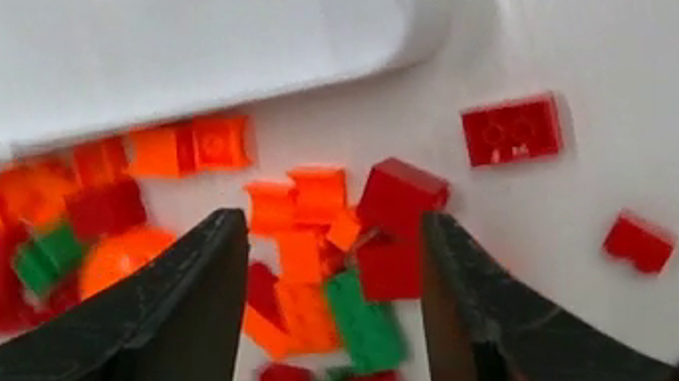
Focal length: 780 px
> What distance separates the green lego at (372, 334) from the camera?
9.1 inches.
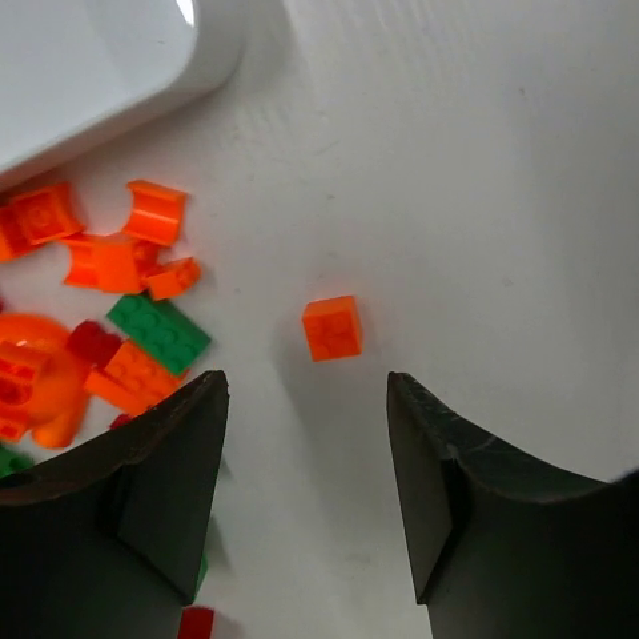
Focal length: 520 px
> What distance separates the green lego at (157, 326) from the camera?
6.8 inches.
